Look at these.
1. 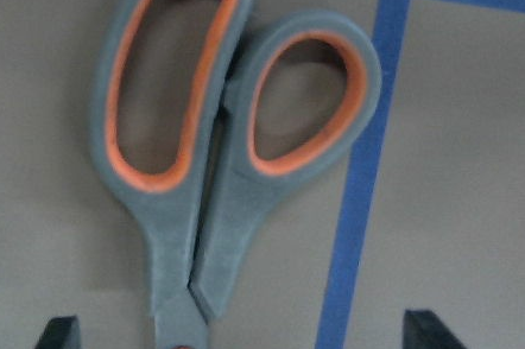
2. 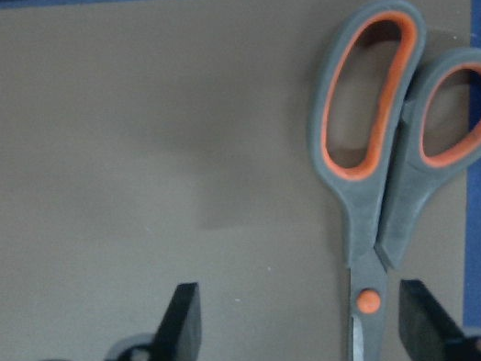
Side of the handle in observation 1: left.
